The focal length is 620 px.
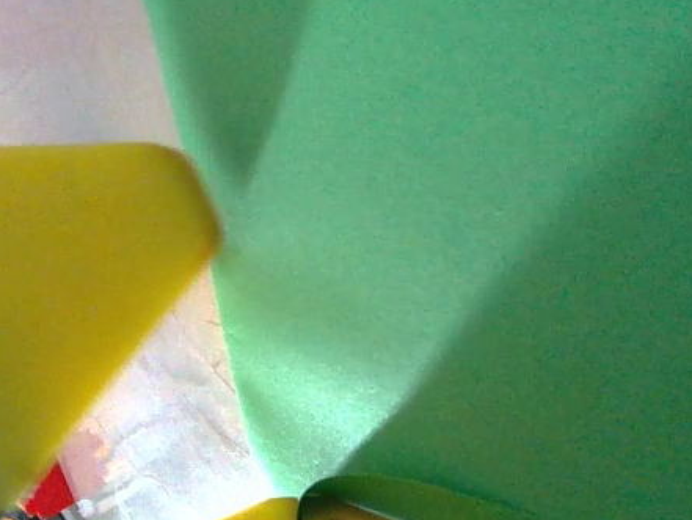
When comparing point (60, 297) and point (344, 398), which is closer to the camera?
point (60, 297)

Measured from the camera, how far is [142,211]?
69mm

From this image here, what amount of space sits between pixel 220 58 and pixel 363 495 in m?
0.060

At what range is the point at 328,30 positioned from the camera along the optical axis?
62mm

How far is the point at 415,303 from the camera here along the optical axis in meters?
0.066

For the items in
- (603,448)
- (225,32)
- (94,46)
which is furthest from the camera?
(94,46)

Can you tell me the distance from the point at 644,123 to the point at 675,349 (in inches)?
0.65

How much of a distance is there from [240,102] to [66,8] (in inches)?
2.07

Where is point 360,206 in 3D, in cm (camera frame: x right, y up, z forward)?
(0.1, 0.6, 6.7)

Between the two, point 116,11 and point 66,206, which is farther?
point 116,11

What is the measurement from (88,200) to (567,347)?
4.9 cm

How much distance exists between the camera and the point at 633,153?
45 millimetres

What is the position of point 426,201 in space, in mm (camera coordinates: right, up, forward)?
(7, 5, 60)

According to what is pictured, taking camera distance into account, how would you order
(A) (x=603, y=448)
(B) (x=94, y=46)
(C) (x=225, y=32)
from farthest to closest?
(B) (x=94, y=46) > (C) (x=225, y=32) > (A) (x=603, y=448)

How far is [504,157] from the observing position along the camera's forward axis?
0.052 metres

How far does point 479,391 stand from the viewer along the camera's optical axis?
0.207ft

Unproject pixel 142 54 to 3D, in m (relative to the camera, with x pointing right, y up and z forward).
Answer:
(-0.031, 0.031, 0.092)

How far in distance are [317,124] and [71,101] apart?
0.245 ft

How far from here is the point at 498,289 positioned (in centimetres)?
5.7

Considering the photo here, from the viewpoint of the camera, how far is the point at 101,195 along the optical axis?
6.5cm

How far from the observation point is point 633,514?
54 mm

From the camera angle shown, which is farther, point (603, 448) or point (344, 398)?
point (344, 398)

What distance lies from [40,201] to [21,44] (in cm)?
9.1
